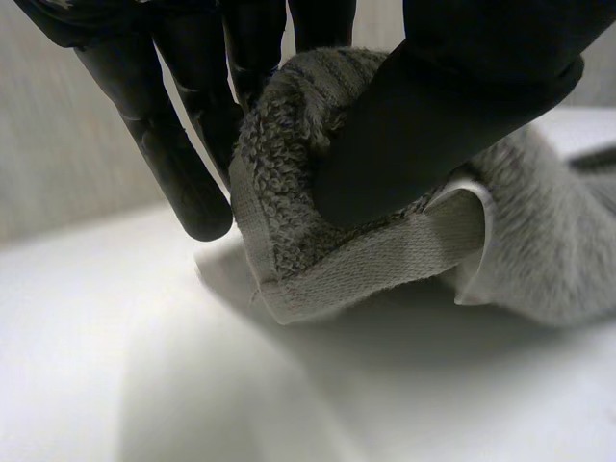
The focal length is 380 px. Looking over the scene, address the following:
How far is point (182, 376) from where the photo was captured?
0.33 meters

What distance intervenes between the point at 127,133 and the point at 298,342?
457 millimetres

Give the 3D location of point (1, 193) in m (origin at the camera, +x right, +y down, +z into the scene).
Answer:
(-0.459, -0.060, 0.559)

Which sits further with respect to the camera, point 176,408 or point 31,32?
point 31,32

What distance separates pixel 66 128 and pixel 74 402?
424mm

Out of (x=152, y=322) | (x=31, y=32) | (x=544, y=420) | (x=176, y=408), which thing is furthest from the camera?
(x=31, y=32)

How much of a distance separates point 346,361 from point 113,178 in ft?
1.63

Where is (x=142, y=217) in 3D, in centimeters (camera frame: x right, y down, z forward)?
(-25.1, -2.6, 57.0)

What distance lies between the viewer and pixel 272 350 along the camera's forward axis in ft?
1.11

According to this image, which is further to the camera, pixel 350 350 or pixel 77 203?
pixel 77 203

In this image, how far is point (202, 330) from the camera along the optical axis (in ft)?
1.22

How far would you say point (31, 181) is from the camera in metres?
0.57

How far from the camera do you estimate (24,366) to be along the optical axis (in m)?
0.35

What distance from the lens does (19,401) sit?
317mm

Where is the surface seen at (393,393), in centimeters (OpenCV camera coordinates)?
(6.4, 12.1, 28.6)

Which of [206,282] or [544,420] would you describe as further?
[206,282]

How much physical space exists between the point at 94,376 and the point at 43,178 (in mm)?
385

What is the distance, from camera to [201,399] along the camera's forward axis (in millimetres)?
310

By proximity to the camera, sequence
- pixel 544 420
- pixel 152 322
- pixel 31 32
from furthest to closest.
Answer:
pixel 31 32 > pixel 152 322 > pixel 544 420

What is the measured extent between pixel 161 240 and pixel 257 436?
318 mm

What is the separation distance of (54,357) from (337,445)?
27.9cm

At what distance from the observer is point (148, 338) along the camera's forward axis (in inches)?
14.52

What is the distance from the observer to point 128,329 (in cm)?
38.0
